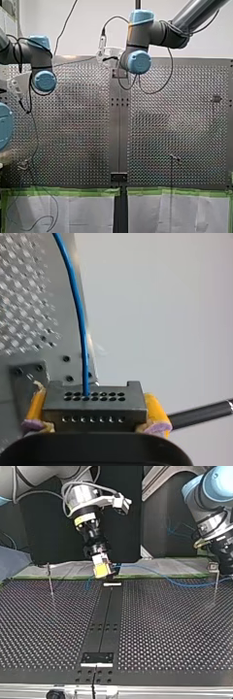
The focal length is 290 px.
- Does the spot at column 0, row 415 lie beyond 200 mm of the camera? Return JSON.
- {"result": true}
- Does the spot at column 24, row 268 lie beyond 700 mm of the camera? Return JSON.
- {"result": false}
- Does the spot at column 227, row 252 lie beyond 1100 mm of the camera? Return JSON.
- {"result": false}
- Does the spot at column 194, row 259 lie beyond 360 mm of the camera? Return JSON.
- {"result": true}
